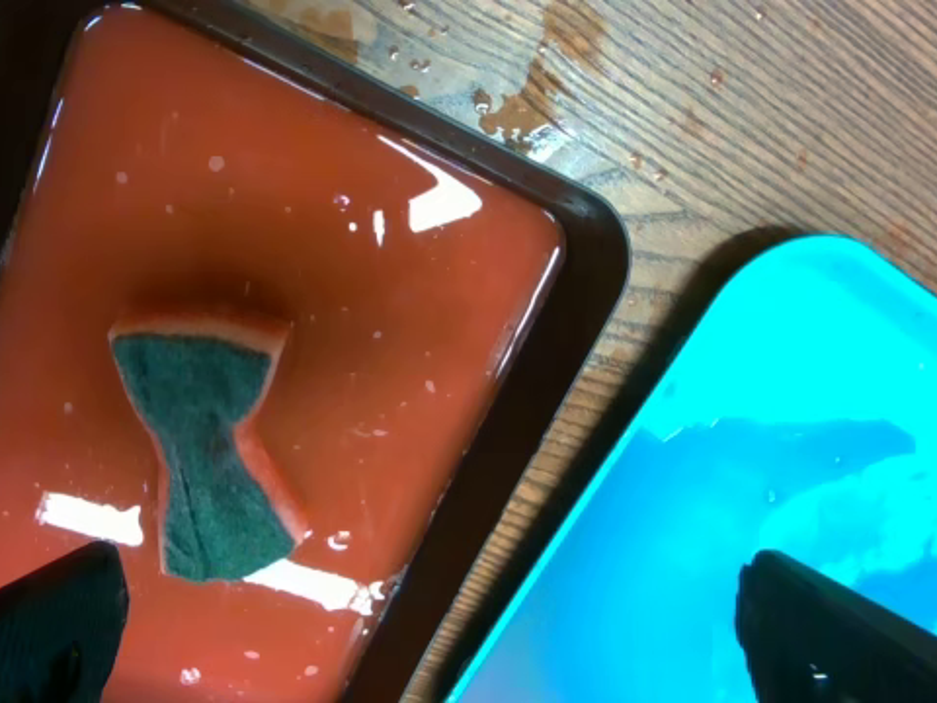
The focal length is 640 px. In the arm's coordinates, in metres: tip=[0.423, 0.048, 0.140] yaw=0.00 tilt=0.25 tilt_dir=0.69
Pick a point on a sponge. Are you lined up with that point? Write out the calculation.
Sponge: pixel (194, 358)
Where the gripper would land: (353, 333)
Offset right in the image ≈ -0.050 m
Offset up in the image ≈ 0.002 m
Image right, in the arm's axes = (cos(yaw), sin(yaw)) = (cos(0.00), sin(0.00)) = (1.000, 0.000)
Image up, in the arm's axes = (-sin(yaw), cos(yaw)) = (0.000, 1.000)
Move = offset right × image right + offset up × image up = -0.050 × (1.000, 0.000) + 0.002 × (0.000, 1.000) = (-0.050, 0.002) m
New position = tip + move = (0.423, 0.048) + (-0.050, 0.002) = (0.373, 0.050) m
Distance to move = √((-0.050)² + 0.002²) = 0.050 m
Lined up (within 0.02 m)? 0.050 ≥ 0.02, so no
